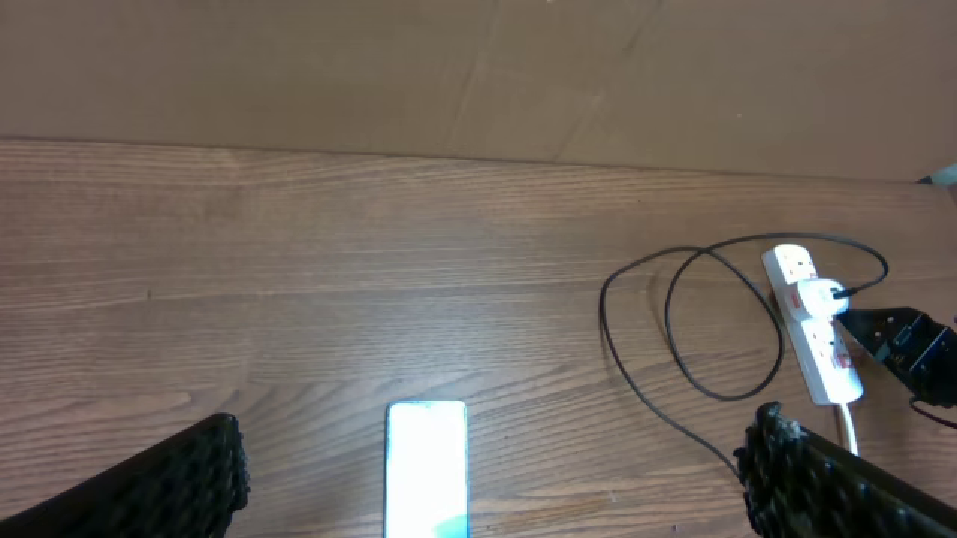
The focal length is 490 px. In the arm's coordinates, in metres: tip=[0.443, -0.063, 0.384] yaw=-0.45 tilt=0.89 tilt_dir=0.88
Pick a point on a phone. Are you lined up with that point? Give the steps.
Phone: pixel (426, 432)
Where the gripper would land if lowered straight down: (356, 465)
Offset right in the picture ~ 0.062 m
Offset up in the picture ~ 0.030 m
Picture right, in the arm's axes = (cos(yaw), sin(yaw)) = (cos(-0.45), sin(-0.45)) = (0.900, -0.435)
Picture up, in the arm's axes = (-sin(yaw), cos(yaw)) = (0.435, 0.900)
Move = offset right * picture right + offset up * picture up = 0.062 * (0.900, -0.435) + 0.030 * (0.435, 0.900) = (0.069, 0.000) m
Target = tip + move = (0.443, -0.063) + (0.069, 0.000) = (0.512, -0.063) m
Length of the move = sqrt(0.069**2 + 0.000**2) = 0.069 m
Lined up (within 0.02 m)? 0.069 >= 0.02, so no
